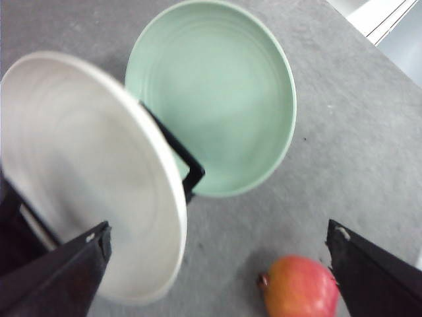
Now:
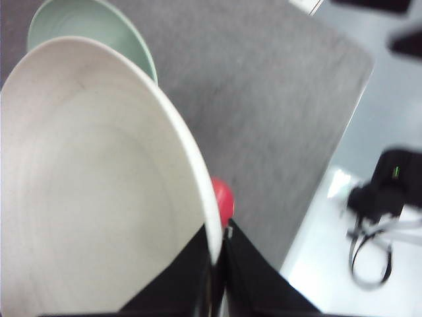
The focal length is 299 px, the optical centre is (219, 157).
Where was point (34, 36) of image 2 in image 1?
[142, 46]
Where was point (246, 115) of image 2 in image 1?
[335, 173]
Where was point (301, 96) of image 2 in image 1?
[392, 160]
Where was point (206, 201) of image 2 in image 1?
moved
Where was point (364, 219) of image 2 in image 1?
out of view
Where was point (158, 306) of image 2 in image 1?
on the gripper
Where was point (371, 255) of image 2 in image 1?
out of view
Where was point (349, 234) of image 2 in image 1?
out of view
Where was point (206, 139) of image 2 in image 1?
[292, 194]
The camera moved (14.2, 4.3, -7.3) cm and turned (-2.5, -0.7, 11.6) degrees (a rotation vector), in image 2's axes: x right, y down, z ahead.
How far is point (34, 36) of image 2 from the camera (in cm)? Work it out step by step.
In image 1: (142, 46)
Lens distortion: small
Corrected for the turn = (142, 46) rotated by (2.5, 0.7, -11.6) degrees = (122, 49)
Shift in x = 122 - 34 = 88 px
Pixels from centre = 122 - 219 = -97 px
Depth = (focal length · move right - pixels from centre · move ahead) / shift = (299 · 14.2 - (-97) · (-7.3)) / 88 = (4245.8 - 708.1) / 88 = 3537.7 / 88 = 40.2 cm
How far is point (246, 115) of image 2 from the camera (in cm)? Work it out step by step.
In image 1: (335, 173)
Lens distortion: small
Corrected for the turn = (335, 173) rotated by (2.5, 0.7, -11.6) degrees = (339, 136)
Shift in x = 339 - 246 = 93 px
Pixels from centre = 339 - 219 = 120 px
Depth = (focal length · move right - pixels from centre · move ahead) / shift = (299 · 14.2 - 120 · (-7.3)) / 93 = (4245.8 - (-876)) / 93 = 5121.8 / 93 = 55.1 cm
